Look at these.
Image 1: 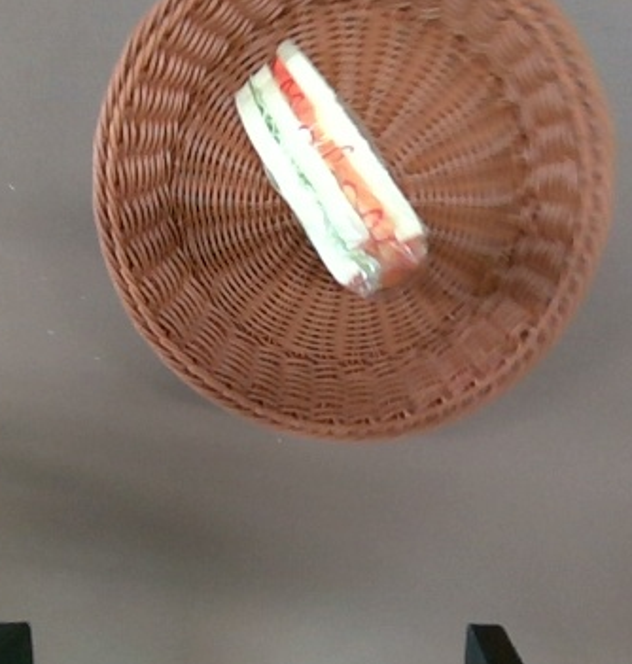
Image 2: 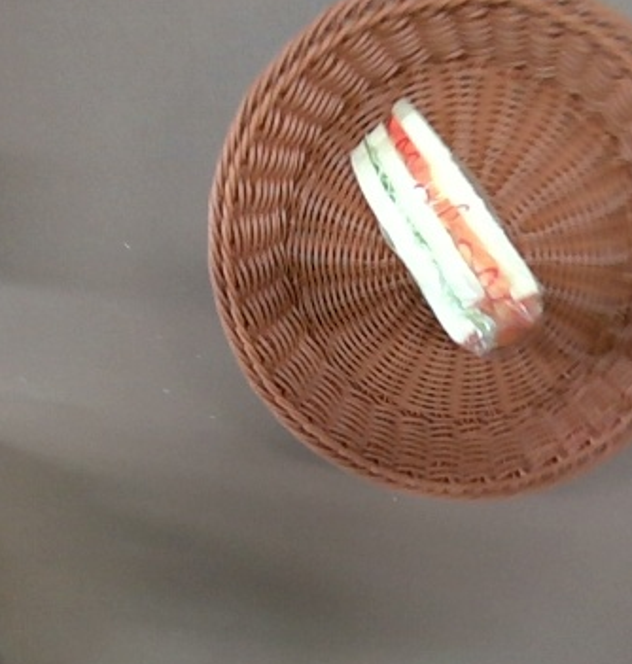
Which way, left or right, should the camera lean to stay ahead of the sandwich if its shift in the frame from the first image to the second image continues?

right

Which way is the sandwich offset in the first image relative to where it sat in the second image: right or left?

left

